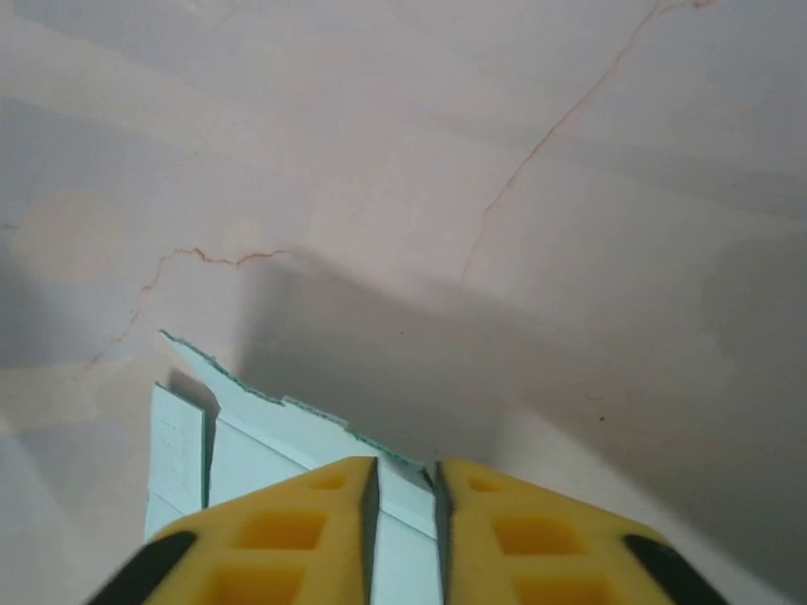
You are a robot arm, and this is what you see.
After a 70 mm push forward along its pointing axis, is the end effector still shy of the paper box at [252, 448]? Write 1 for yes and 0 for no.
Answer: 0
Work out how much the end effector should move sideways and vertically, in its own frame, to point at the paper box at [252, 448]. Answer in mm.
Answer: Left 50 mm, down 42 mm.
